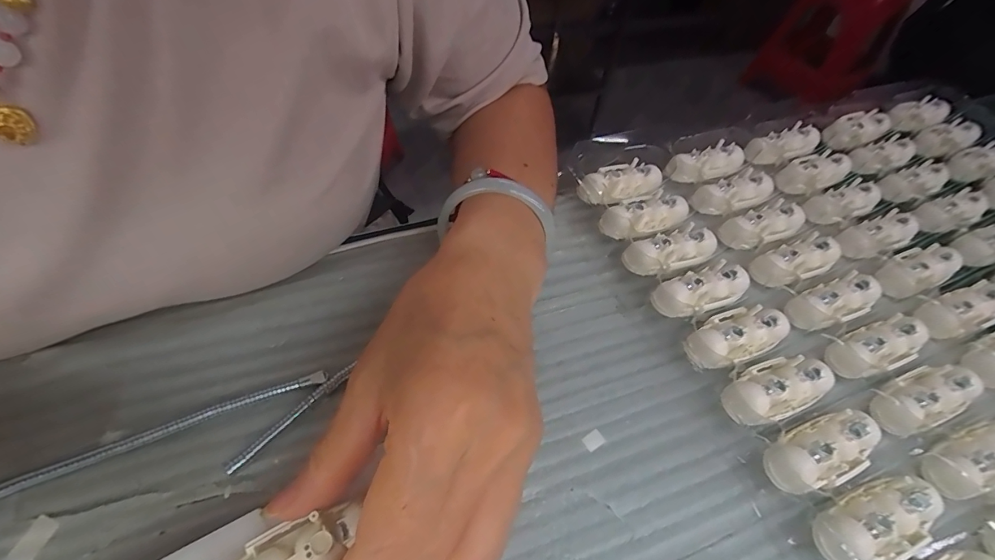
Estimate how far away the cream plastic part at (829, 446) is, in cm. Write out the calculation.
Edge pixels: (770, 479), (878, 426)
Actual size ≈ 5.5 cm
Size in pixels = sqrt((878 - 770)^2 + (479 - 426)^2) = 120 px
Focal length ≈ 440 px
Depth = focal length * actual size / size in pixels = 440 * 5.5 / 120 = 20.2 cm
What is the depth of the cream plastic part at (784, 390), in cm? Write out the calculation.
Edge pixels: (724, 410), (829, 368)
Actual size ≈ 5.5 cm
Size in pixels = sqrt((829 - 724)^2 + (410 - 368)^2) = 113 px
Depth = focal length * actual size / size in pixels = 440 * 5.5 / 113 = 21.4 cm
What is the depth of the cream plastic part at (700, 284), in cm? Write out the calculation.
Edge pixels: (654, 308), (748, 273)
Actual size ≈ 5.6 cm
Size in pixels = sqrt((748 - 654)^2 + (308 - 273)^2) = 100 px
Depth = focal length * actual size / size in pixels = 440 * 5.6 / 100 = 24.6 cm
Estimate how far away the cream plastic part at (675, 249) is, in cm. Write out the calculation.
Edge pixels: (624, 266), (715, 235)
Actual size ≈ 5.7 cm
Size in pixels = sqrt((715 - 624)^2 + (266 - 235)^2) = 96 px
Depth = focal length * actual size / size in pixels = 440 * 5.7 / 96 = 26.1 cm
